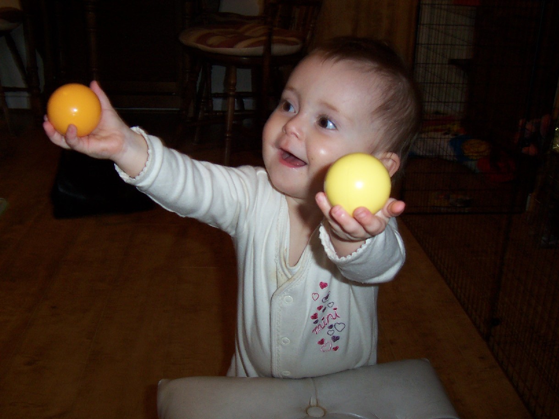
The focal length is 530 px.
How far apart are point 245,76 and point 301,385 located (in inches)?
117

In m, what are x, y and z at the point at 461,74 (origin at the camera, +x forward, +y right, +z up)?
(3.21, 1.09, 0.81)

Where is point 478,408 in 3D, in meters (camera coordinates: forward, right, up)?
(1.28, 0.48, -0.48)

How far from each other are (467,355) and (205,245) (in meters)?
0.96

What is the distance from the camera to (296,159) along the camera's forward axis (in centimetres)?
83

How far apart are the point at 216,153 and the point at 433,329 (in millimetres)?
1650

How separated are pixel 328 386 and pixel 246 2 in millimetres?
2834

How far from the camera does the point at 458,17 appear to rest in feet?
10.0

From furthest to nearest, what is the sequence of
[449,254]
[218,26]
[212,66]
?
[212,66]
[218,26]
[449,254]

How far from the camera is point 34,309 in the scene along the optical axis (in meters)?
1.56

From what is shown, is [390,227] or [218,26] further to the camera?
[218,26]

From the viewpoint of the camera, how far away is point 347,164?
623mm

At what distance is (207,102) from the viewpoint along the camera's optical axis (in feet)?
10.3

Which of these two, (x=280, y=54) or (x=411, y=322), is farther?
(x=280, y=54)

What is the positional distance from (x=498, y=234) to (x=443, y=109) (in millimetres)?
1373

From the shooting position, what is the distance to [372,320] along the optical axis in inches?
38.7

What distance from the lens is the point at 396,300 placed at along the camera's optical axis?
1671 mm

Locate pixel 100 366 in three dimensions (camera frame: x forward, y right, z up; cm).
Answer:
(136, -46, -40)

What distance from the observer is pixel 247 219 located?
3.05 feet

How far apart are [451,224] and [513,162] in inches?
23.5

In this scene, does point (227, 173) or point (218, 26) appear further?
point (218, 26)

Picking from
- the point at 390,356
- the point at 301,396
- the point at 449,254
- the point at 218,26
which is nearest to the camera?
the point at 301,396

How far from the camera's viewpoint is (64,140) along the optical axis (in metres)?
0.72
